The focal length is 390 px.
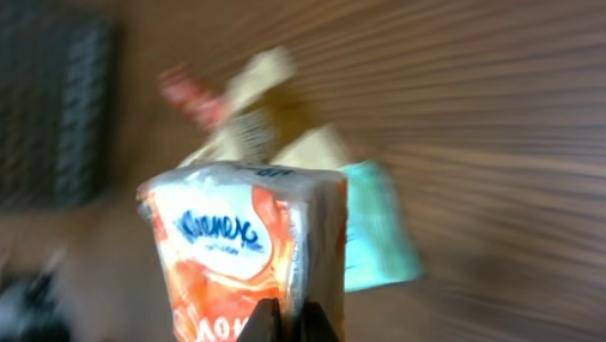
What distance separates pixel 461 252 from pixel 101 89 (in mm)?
632

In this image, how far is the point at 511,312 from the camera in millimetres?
195

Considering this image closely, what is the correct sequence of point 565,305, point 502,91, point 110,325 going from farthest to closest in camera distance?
point 110,325 → point 502,91 → point 565,305

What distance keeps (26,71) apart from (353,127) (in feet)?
1.752

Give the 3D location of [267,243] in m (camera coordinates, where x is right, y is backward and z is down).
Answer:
(-0.008, -0.086, 0.016)

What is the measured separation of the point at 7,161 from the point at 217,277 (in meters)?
0.621

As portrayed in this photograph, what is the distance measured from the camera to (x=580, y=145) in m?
0.184

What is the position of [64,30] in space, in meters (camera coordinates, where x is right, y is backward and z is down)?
(-0.370, -0.593, -0.217)

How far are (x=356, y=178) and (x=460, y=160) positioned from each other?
6.4 cm

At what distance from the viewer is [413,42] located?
0.860 ft

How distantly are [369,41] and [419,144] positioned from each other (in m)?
0.094

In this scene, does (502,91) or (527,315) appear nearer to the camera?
(527,315)

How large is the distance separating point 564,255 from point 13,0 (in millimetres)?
698

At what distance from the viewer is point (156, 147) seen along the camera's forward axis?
56.5cm

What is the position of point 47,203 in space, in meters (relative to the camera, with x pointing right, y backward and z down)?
(-0.408, -0.606, 0.052)

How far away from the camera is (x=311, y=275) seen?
88 mm

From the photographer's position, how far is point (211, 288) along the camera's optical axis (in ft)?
0.320

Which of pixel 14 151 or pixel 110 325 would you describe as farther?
pixel 110 325

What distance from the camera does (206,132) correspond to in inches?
18.01

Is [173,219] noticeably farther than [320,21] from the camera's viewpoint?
No

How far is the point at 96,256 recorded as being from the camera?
2.343ft

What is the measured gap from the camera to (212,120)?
1.476 feet

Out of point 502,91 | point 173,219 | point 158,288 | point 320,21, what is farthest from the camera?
point 158,288
